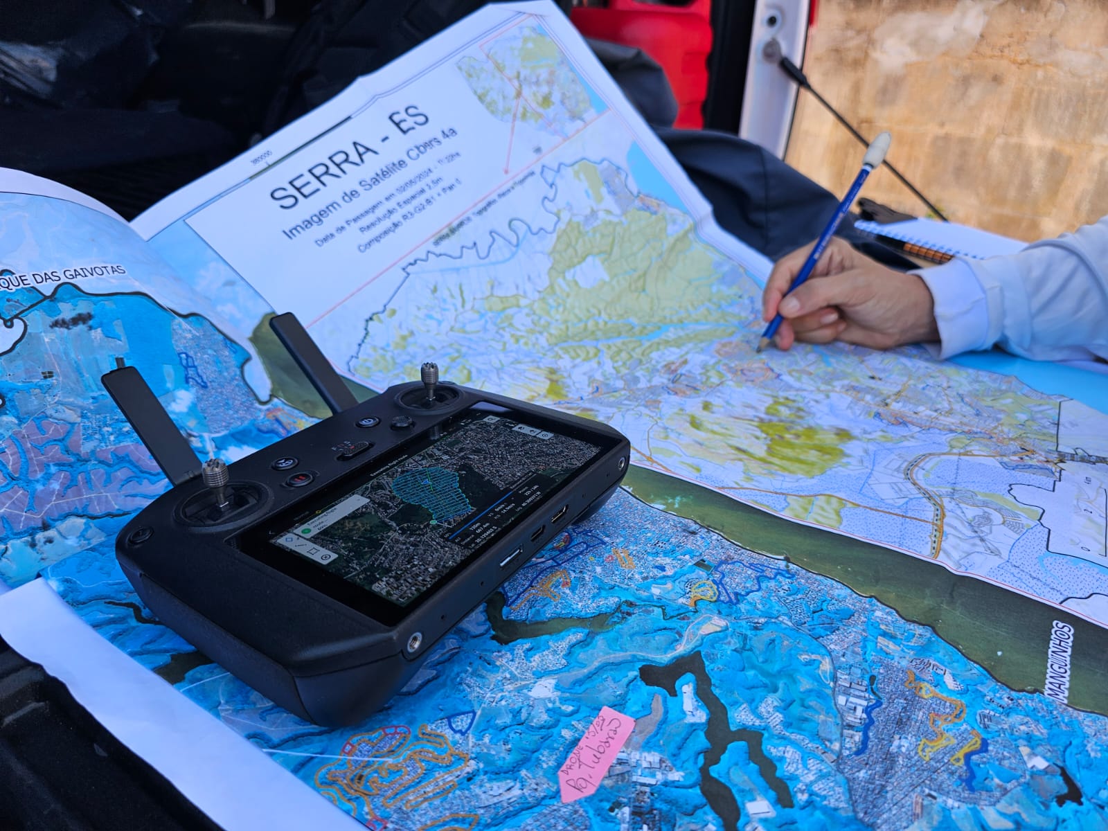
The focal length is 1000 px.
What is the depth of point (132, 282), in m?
0.440
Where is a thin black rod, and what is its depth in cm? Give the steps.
Location: (852, 131)
Opposite edges: (781, 58), (947, 219)
Size in the image = √((947 − 781)² + (219 − 58)²) = 231 px
Actual size ≈ 19.2 cm
Depth = focal length × actual size / size in the image = 1000 × 19.2 / 231 = 83.1 cm
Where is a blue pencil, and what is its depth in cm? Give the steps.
Location: (830, 228)
Opposite edges: (757, 350), (888, 133)
Size in the image = √((888 − 757)² + (350 − 133)²) = 253 px
Actual size ≈ 14.1 cm
Depth = focal length × actual size / size in the image = 1000 × 14.1 / 253 = 55.7 cm
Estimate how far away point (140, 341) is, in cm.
43.3
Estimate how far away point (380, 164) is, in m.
0.554
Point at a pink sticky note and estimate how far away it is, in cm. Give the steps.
Location: (594, 755)
Opposite edges: (563, 801), (622, 714)
Size in the image = √((622 − 563)² + (801 − 714)²) = 105 px
Actual size ≈ 3.4 cm
Depth = focal length × actual size / size in the image = 1000 × 3.4 / 105 = 32.4 cm
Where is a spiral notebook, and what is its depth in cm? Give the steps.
Location: (943, 237)
Opposite edges: (854, 224), (1025, 246)
Size in the image = √((1025 − 854)² + (246 − 224)²) = 172 px
Actual size ≈ 11.4 cm
Depth = focal length × actual size / size in the image = 1000 × 11.4 / 172 = 66.3 cm
